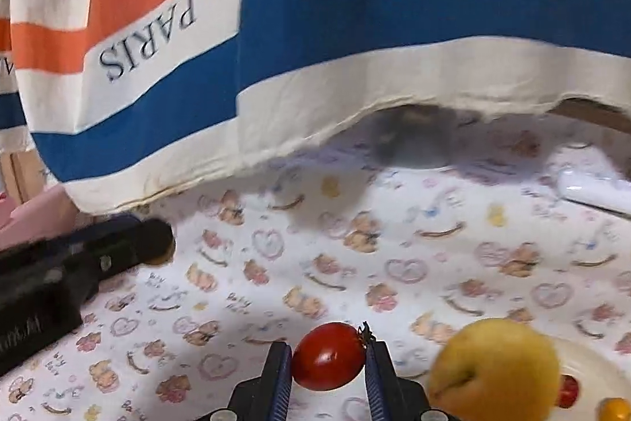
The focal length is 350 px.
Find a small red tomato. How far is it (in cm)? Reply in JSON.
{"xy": [329, 356], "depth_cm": 12.0}
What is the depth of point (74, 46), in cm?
27.6
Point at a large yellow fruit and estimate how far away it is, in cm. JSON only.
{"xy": [495, 377], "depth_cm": 17.0}
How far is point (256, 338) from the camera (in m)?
0.32
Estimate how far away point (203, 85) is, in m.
0.24
